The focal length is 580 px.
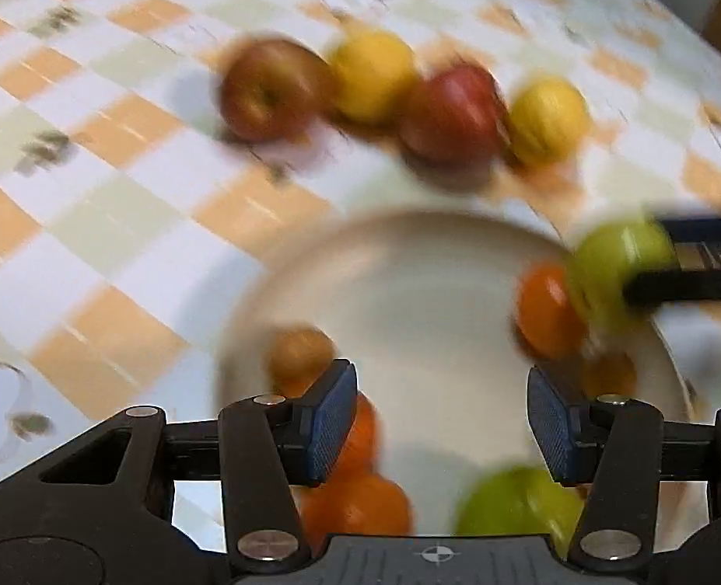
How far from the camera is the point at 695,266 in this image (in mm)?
167

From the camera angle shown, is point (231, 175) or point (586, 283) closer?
point (586, 283)

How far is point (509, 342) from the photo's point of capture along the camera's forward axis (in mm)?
259

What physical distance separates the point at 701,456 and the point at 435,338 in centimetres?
17.2

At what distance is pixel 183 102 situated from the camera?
1.128 ft

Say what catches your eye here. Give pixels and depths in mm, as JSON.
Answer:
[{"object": "smooth glazed plate", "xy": [420, 287], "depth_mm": 271}]

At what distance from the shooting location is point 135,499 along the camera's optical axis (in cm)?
7.2

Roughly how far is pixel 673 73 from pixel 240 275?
45.1cm

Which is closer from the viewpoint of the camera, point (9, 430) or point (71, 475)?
point (71, 475)

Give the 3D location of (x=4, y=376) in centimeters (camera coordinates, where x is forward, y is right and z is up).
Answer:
(22.2, -15.9, -4.0)

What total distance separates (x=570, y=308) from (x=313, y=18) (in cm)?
33.4

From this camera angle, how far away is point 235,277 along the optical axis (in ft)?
0.890

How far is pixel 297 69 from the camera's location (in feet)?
0.962

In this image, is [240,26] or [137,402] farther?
[240,26]

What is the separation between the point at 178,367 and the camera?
240mm

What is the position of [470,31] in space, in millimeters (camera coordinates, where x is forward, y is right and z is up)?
(454, 90, 222)

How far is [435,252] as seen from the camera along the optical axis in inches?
11.02

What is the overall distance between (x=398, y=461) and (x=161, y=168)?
20.3cm
